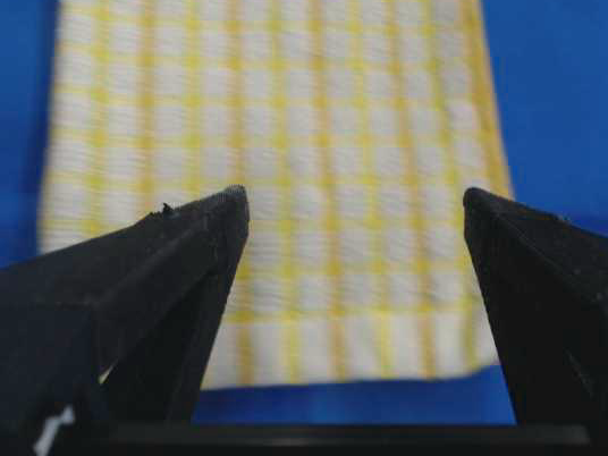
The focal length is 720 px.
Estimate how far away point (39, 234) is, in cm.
20.2
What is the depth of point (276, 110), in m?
0.225
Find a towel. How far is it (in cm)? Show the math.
Location: (293, 56)
Edge pixels: (49, 149), (501, 149)
Span in pixels = 501 - 49 = 452 px
Actual span ≈ 13.9 cm
Depth = focal length * actual span / span in pixels = 720 * 13.9 / 452 = 22.1 cm
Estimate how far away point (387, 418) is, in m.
0.208
